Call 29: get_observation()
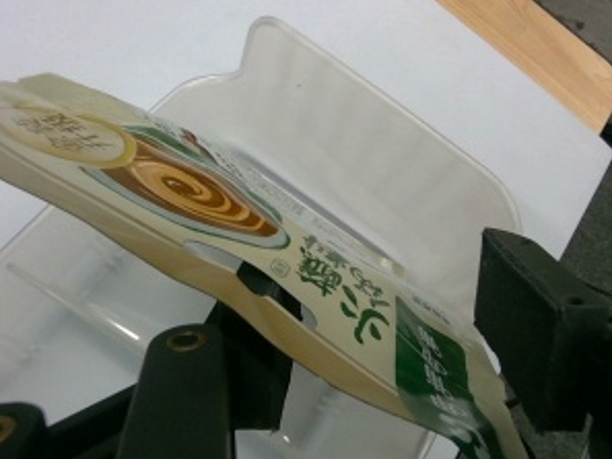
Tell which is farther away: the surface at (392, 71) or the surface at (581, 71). the surface at (581, 71)
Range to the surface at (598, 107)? 318 millimeters
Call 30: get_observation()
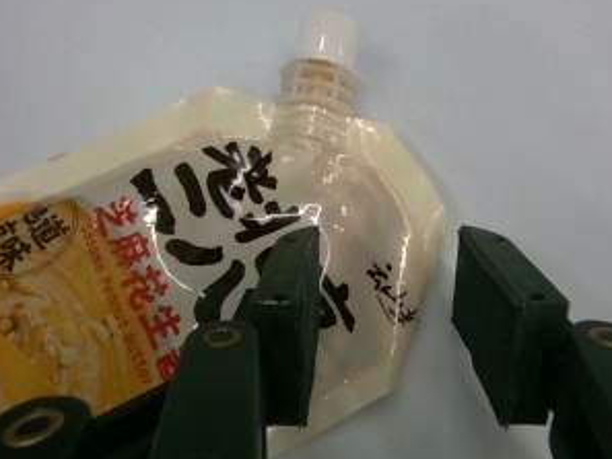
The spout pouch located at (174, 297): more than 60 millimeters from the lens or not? yes
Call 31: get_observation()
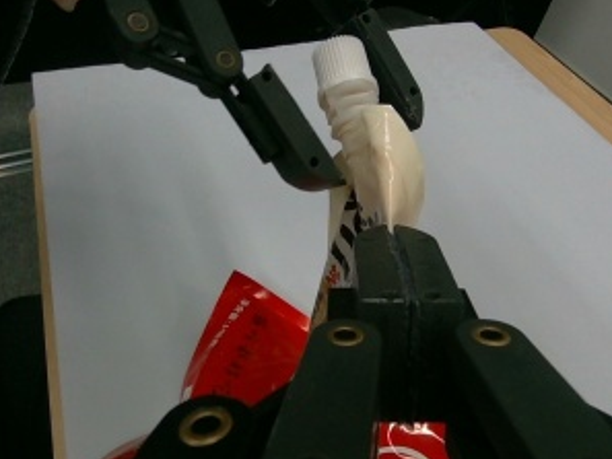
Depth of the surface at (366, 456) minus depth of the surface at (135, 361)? -229 millimeters
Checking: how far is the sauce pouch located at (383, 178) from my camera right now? 98 millimeters
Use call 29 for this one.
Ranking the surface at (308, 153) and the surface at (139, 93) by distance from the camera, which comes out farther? the surface at (139, 93)
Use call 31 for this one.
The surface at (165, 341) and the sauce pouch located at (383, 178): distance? 226 millimeters
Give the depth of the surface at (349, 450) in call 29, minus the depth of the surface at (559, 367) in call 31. -75 millimeters
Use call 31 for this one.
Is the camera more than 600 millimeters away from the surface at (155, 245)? no
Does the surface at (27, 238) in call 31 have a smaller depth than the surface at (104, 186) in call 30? no
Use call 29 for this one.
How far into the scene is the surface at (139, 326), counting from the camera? 208 millimeters
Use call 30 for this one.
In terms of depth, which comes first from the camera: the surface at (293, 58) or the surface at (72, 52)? the surface at (293, 58)
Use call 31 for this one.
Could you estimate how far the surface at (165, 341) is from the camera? 283 millimeters
